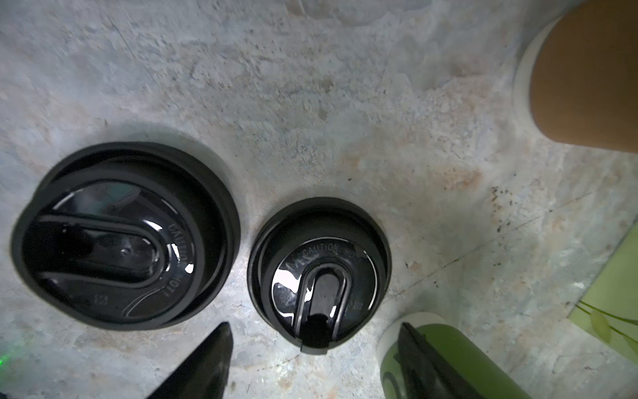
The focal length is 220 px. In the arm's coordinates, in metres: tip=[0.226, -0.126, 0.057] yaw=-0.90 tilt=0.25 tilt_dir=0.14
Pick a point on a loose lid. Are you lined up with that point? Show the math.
Loose lid: pixel (319, 273)
Going straight down, the gripper lands at: (305, 292)
Offset right in the image ≈ 0.008 m
Offset up in the image ≈ 0.010 m
Image right, in the arm's axes = (cos(yaw), sin(yaw)) = (cos(-0.90), sin(-0.90)) = (0.622, -0.783)
Image up, in the arm's axes = (-sin(yaw), cos(yaw)) = (0.783, 0.622)
Move = offset right × image right + offset up × image up = 0.008 × (0.622, -0.783) + 0.010 × (0.783, 0.622) = (0.013, 0.000) m
Target = tip + move = (0.226, -0.126) + (0.013, 0.000) = (0.239, -0.126) m
Distance to move = √(0.013² + 0.000²) = 0.013 m
Lined up (within 0.02 m)? 0.013 < 0.02, so yes
